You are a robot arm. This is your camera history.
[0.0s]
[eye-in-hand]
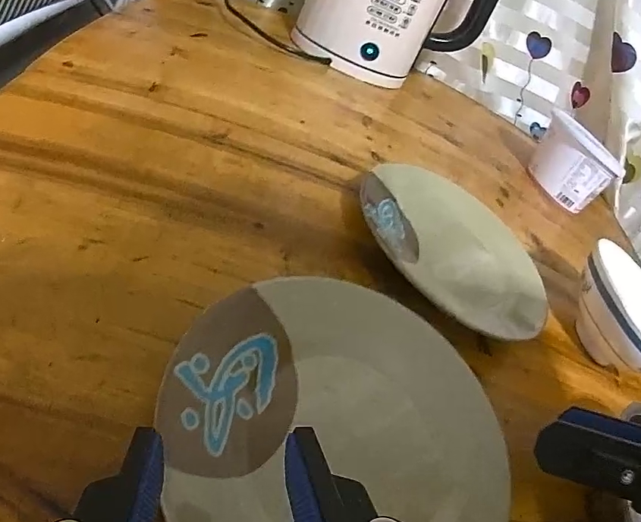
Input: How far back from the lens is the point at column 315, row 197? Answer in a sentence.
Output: I'd say 11.4 in.
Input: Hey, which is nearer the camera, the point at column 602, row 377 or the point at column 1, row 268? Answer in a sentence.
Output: It looks like the point at column 1, row 268 is nearer.
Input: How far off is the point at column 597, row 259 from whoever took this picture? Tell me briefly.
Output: Roughly 11.9 in.
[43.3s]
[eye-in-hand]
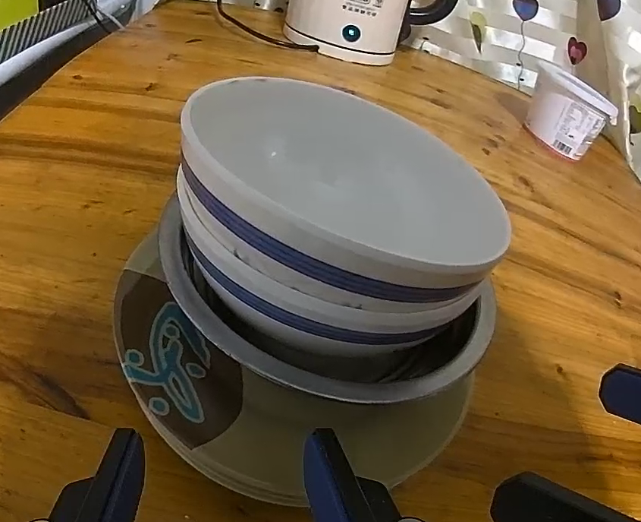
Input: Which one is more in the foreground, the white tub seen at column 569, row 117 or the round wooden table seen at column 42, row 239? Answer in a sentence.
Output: That's the round wooden table.
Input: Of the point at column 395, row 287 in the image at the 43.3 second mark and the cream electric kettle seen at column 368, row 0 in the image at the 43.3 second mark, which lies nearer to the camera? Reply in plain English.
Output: the point at column 395, row 287 in the image at the 43.3 second mark
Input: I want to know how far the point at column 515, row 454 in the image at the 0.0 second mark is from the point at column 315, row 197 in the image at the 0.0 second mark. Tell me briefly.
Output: approx 7.4 in
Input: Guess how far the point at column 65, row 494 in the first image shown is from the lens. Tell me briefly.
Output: Depth: 4.7 in.
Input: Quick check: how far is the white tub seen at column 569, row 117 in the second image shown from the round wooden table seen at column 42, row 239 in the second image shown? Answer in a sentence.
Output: The distance is about 21.5 in.
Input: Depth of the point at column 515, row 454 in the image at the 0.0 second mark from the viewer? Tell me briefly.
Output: 8.7 in from the camera.
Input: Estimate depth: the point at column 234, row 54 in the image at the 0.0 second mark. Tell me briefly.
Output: 16.0 in from the camera.
